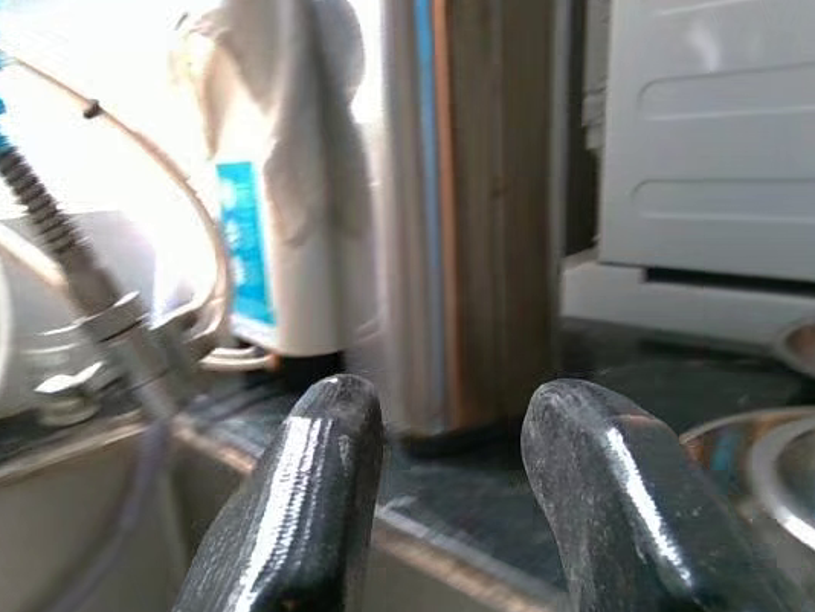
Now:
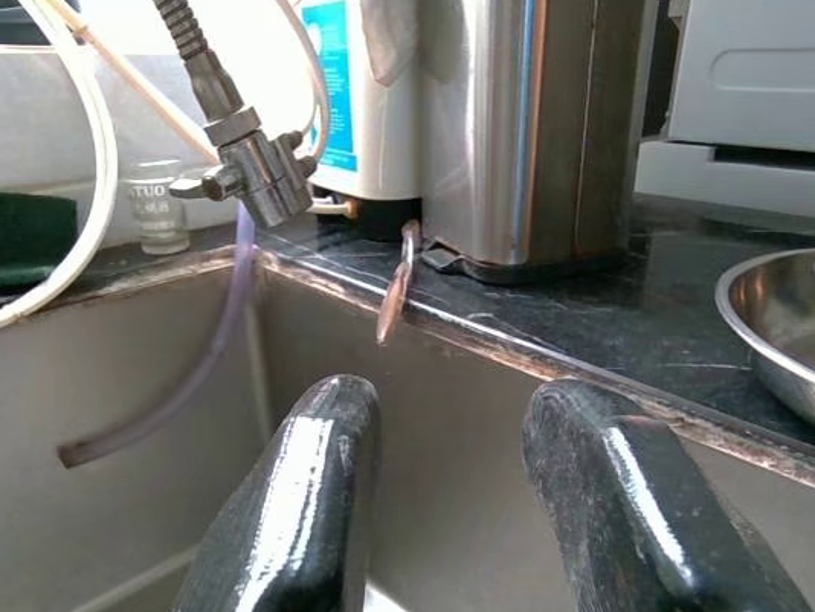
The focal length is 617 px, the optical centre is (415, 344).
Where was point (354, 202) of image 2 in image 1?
[275, 356]
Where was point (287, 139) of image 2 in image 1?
[178, 322]
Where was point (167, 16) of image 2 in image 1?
[35, 210]
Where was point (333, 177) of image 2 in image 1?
[253, 329]
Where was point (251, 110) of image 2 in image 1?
[132, 301]
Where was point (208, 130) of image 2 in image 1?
[87, 324]
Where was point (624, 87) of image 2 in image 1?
[540, 244]
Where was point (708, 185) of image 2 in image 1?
[643, 307]
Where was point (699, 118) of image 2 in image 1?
[628, 242]
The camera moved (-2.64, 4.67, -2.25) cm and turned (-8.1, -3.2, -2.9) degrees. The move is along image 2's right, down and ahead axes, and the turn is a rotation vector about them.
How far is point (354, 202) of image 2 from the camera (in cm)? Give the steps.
Same point in image 1: (275, 356)
Lens distortion: small
Corrected for the turn = (275, 356) rotated by (8.1, 3.2, 2.9) degrees = (312, 263)
Shift in y = 263 - 202 = 61 px
Pixels from centre = 263 - 344 = -81 px
Depth = (focal length * move down - pixels from centre * move ahead) / shift = (617 * 4.67 - (-81) * (-2.25)) / 61 = (2881.39 - 182.25) / 61 = 2699.14 / 61 = 44.2 cm
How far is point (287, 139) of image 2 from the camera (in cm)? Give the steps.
Same point in image 1: (178, 322)
Lens distortion: small
Corrected for the turn = (178, 322) rotated by (8.1, 3.2, 2.9) degrees = (217, 224)
Shift in y = 224 - 139 = 85 px
Pixels from centre = 224 - 344 = -120 px
Depth = (focal length * move down - pixels from centre * move ahead) / shift = (617 * 4.67 - (-120) * (-2.25)) / 85 = (2881.39 - 270) / 85 = 2611.39 / 85 = 30.7 cm
